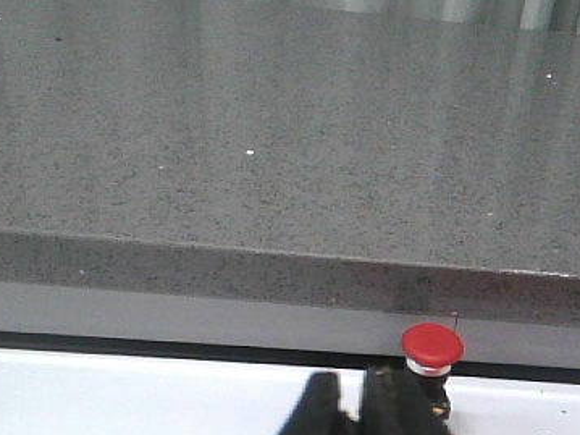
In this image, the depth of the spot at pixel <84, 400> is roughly 21.1 in.
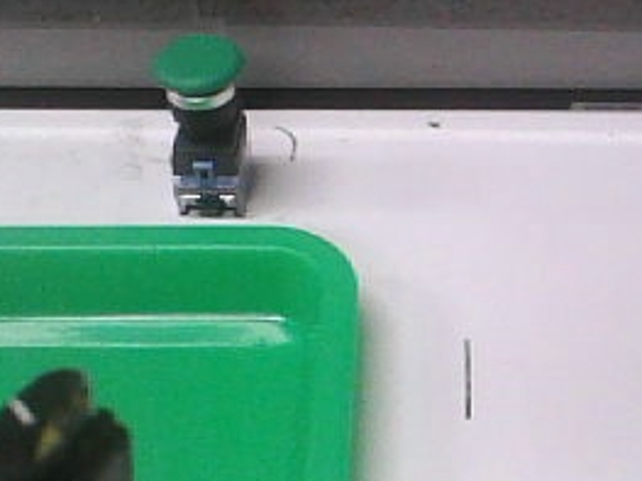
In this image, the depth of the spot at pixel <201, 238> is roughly 19.1 in.
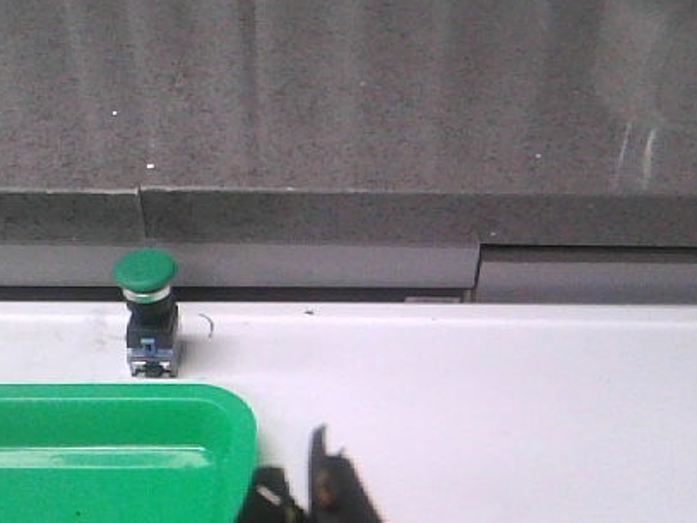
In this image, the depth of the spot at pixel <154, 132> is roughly 23.3 in.
